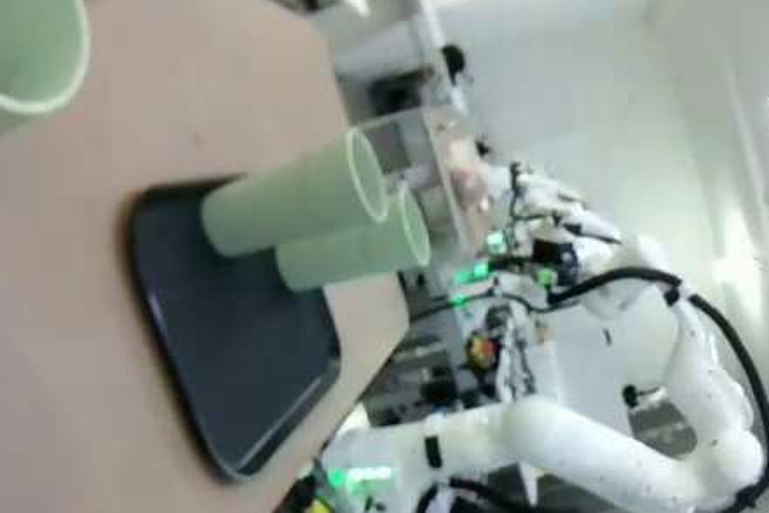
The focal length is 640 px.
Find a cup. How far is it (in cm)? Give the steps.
Location: (394, 245)
Endpoints: (289, 284), (424, 223)
Size in pixels = sqrt((424 - 289)^2 + (284 - 223)^2) = 148 px
True size ≈ 16.9 cm
Distance = focal length * true size / size in pixels = 640 * 16.9 / 148 = 73.1 cm
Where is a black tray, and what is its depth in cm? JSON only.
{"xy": [250, 349], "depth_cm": 59.7}
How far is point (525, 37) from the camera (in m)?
4.530
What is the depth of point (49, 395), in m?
0.339
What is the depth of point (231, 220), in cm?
56.0
